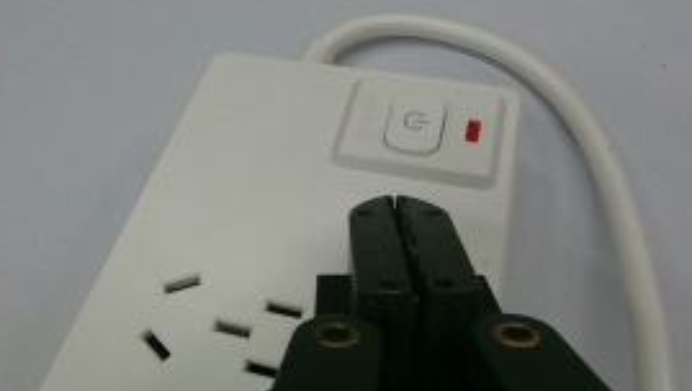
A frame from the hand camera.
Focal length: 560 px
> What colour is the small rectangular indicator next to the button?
The small indicator is red.
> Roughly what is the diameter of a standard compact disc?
About 12 centimetres
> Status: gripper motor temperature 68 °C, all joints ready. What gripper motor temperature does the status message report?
The status message reports a gripper motor temperature of 68 °C.
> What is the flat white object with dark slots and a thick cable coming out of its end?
A power strip
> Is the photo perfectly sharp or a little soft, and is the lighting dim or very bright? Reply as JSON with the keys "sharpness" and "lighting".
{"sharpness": "a little soft", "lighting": "dim"}
> what's the gap in depth from the point at (595, 351) to the point at (523, 81)
2 inches
> Give me the range from the camera to the power button @ (415, 129).
5 inches
